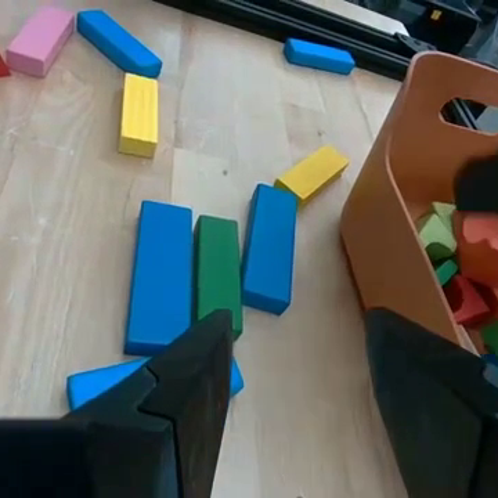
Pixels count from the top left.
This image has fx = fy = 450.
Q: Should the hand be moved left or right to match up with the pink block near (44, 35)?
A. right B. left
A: B.
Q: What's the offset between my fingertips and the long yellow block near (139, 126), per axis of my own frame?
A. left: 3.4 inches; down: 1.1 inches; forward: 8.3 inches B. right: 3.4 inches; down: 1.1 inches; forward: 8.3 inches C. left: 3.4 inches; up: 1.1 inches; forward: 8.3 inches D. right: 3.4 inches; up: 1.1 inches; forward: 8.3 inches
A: C.
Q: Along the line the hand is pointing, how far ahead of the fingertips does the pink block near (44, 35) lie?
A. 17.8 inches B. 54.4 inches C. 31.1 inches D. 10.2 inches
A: D.
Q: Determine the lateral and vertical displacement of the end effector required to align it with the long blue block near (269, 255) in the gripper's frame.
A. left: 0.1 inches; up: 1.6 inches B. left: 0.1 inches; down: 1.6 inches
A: B.
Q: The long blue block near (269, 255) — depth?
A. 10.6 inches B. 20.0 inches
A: A.
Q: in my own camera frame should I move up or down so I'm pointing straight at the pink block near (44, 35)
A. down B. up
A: B.
